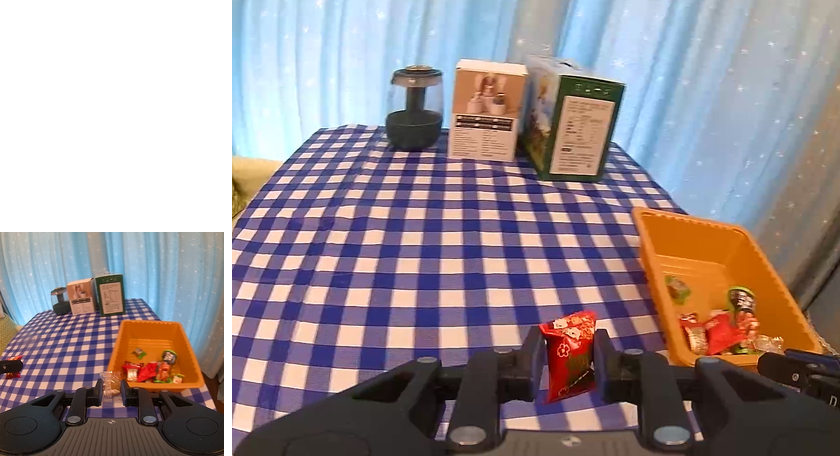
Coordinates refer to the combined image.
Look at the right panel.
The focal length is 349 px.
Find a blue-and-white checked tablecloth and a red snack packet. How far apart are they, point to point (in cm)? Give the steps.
Blue-and-white checked tablecloth: pixel (393, 255), depth: about 40.2 cm
Red snack packet: pixel (569, 356), depth: about 14.0 cm
Gap in the image plane: about 22.7 cm
Depth gap = 40.2 - 14.0 = 26.2 cm
Distance = sqrt(gap in the image plane^2 + depth gap^2) = sqrt(22.7^2 + 26.2^2) = 34.7 cm
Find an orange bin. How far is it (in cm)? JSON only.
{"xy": [743, 241], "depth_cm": 51.6}
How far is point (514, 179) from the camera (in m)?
0.61
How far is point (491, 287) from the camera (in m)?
0.40
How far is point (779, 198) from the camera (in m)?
1.09
